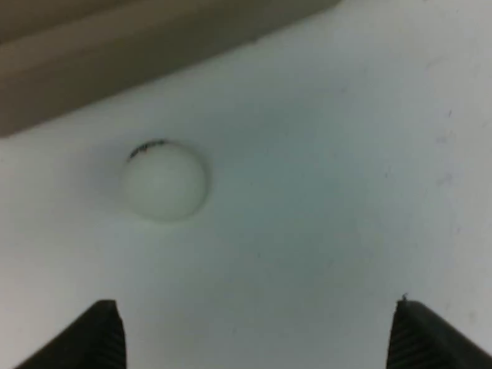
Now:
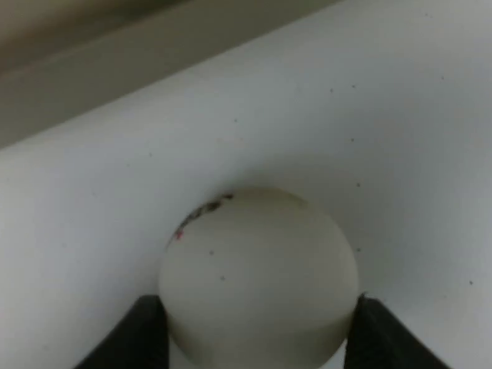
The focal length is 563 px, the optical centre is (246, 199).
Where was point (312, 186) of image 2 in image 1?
[167, 153]
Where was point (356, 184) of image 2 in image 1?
[188, 151]
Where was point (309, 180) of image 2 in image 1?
[165, 150]
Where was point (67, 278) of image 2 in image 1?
[50, 194]
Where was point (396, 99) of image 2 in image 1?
[205, 115]
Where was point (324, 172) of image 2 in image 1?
[172, 147]
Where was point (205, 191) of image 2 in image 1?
[115, 156]
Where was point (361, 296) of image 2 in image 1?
on the gripper
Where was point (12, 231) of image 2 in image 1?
[21, 175]
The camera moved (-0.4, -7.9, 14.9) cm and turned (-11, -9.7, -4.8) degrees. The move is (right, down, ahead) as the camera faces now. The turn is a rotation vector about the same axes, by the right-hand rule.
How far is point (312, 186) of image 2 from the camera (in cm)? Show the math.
Match in image 1: (167, 153)
Lens distortion: small
Without the rotation = (167, 153) rotated by (11, 9.7, 4.8) degrees = (271, 39)
Shift in y = 39 - 186 = -147 px
Pixels from centre = 39 - 199 = -160 px
Depth = (focal length * move down - pixels from centre * move ahead) / shift = (563 * (-7.9) - (-160) * 14.9) / (-147) = (-4447.7 - (-2384)) / (-147) = -2063.7 / (-147) = 14.0 cm
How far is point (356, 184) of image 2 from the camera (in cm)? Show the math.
Match in image 1: (188, 151)
Lens distortion: small
Without the rotation = (188, 151) rotated by (11, 9.7, 4.8) degrees = (292, 38)
Shift in y = 38 - 184 = -146 px
Pixels from centre = 38 - 199 = -161 px
Depth = (focal length * move down - pixels from centre * move ahead) / shift = (563 * (-7.9) - (-161) * 14.9) / (-146) = (-4447.7 - (-2398.9)) / (-146) = -2048.8 / (-146) = 14.0 cm
